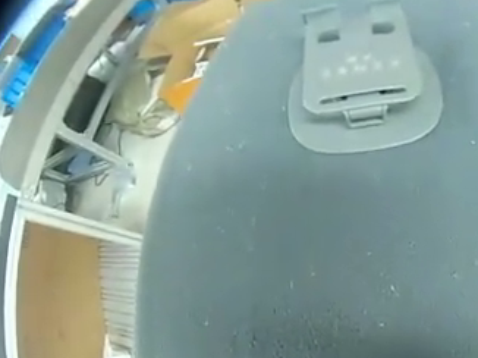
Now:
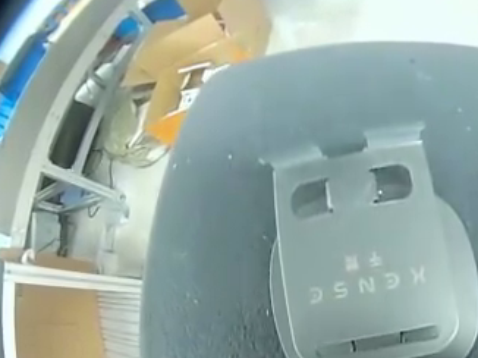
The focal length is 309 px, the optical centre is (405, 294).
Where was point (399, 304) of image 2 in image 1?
[382, 77]
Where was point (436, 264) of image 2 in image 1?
[408, 60]
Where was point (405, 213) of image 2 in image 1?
[390, 39]
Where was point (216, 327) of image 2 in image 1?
[239, 126]
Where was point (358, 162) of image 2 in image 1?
[362, 21]
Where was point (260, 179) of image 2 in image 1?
[291, 44]
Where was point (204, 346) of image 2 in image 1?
[224, 141]
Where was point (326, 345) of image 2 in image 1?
[327, 99]
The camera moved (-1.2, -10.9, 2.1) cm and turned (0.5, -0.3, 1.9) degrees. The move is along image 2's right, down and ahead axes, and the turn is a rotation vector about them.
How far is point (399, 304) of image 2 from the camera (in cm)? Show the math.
Same point in image 1: (382, 77)
Lens distortion: too large to triangulate
Depth by eye ≈ 10.5 cm
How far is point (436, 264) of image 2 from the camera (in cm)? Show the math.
Same point in image 1: (408, 60)
Lens distortion: too large to triangulate
Depth by eye ≈ 10.6 cm
